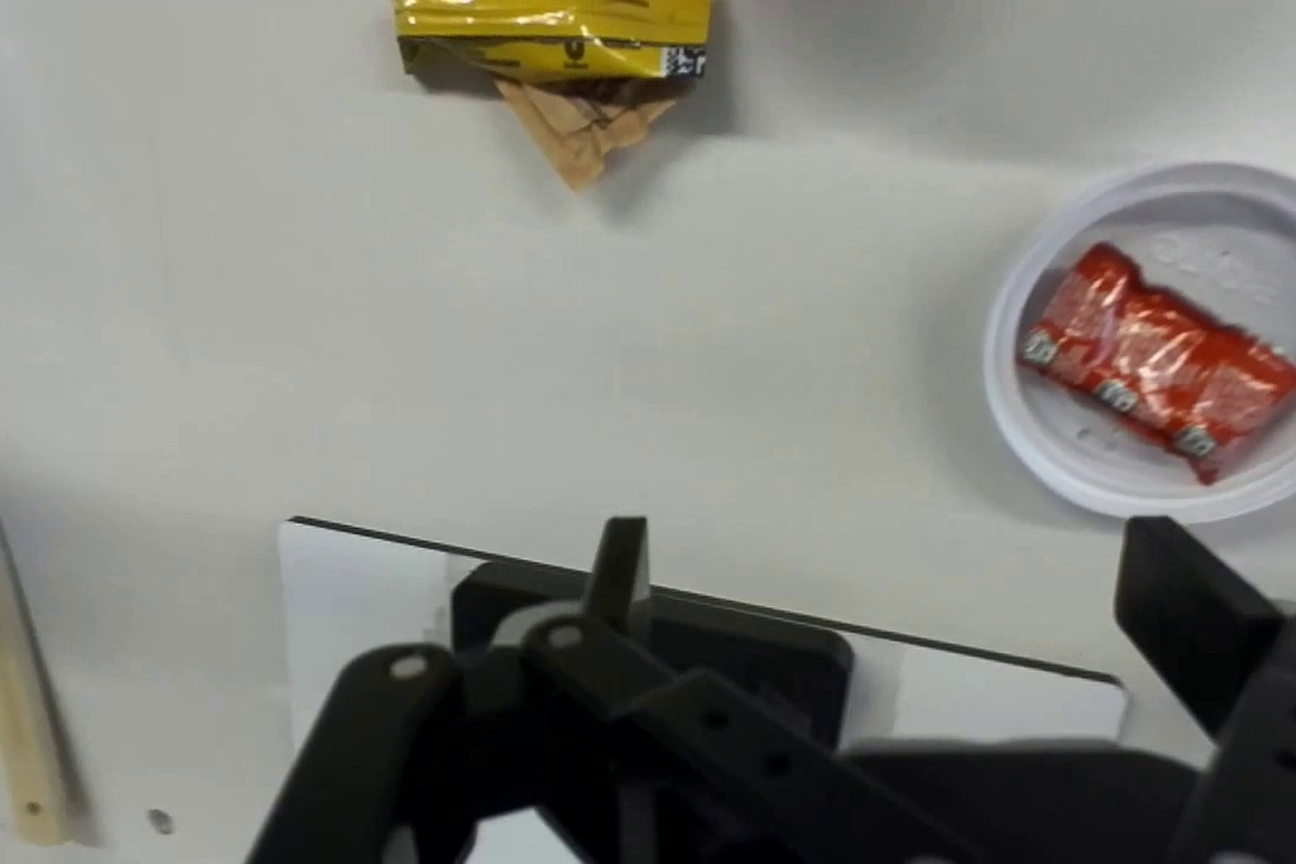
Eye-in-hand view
A curtain drawn across the picture starting from the left side would cover which first, the red sachet at (1193, 382) or the brown paper packet at (586, 118)?
the brown paper packet
Project the centers of the brown paper packet at (586, 118) and the red sachet at (1193, 382) onto the image's horizontal axis. Which end of the resulting interval, right or left, comes from the brown paper packet at (586, 118)?
left
Which is safer from a crop that removes the bottom part of the photo, the red sachet at (1193, 382) or the brown paper packet at (586, 118)?
the brown paper packet
